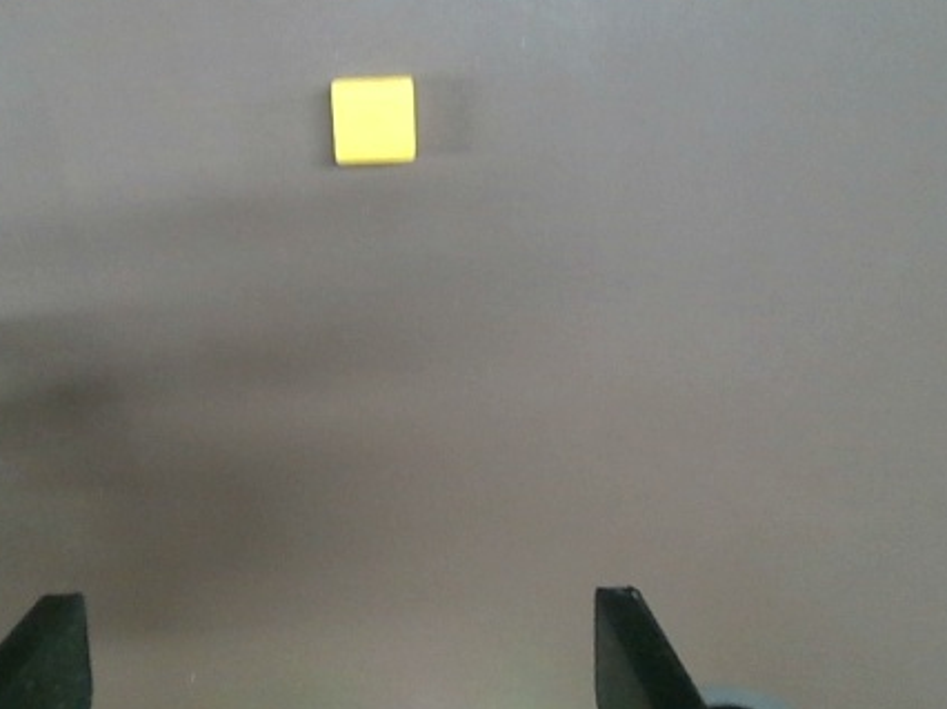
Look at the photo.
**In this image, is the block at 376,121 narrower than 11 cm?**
Yes.

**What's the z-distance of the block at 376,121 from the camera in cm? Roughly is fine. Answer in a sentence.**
Its depth is about 52 cm.

